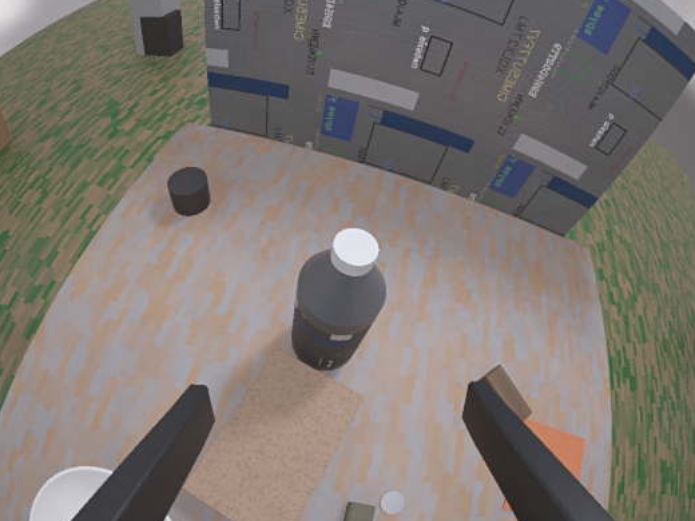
Input: how far is the coin at (x=392, y=502) from the spot at pixel (x=217, y=203) in real life
(in inches) Just the number.
Output: 16.1
Input: Kindly provide the distance between the box at (x=274, y=446) and the spot at pixel (x=354, y=90). (in inches) Just the number.
Output: 20.3
Input: Looking at this photo, what's the depth of the block at (x=507, y=392)? (in inches) Just the number.
Output: 13.5
Input: So how far is the bottle at (x=337, y=301) from the spot at pixel (x=251, y=3)? (in inches) Just the number.
Output: 19.1
Input: Report the point-to-point distance between the spot at pixel (x=286, y=346) and the spot at pixel (x=451, y=8). (in inches) Just the number.
Output: 19.1
